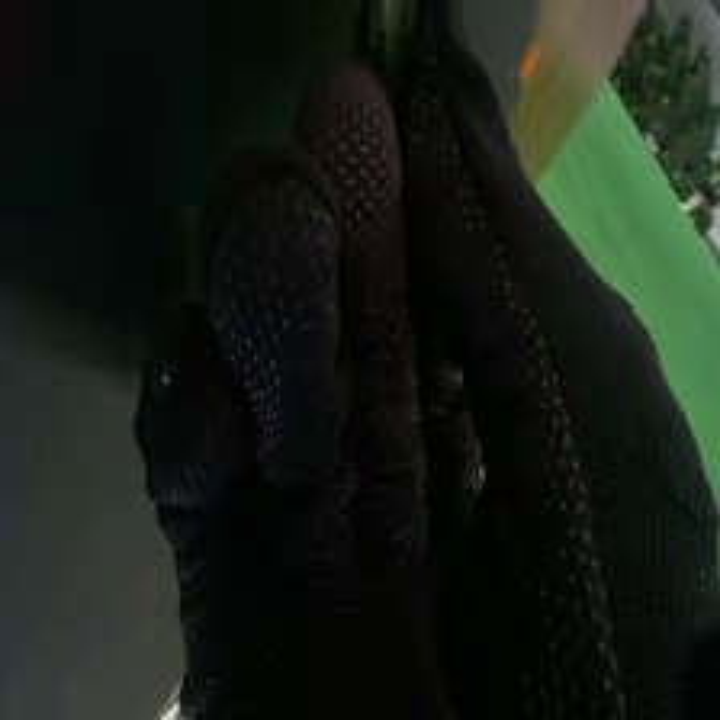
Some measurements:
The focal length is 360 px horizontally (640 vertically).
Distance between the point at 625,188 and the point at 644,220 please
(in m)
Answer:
0.082 m
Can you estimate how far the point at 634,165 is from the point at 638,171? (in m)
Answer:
0.015 m
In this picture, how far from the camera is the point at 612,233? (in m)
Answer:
1.163 m
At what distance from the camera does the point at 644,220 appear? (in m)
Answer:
1.158 m
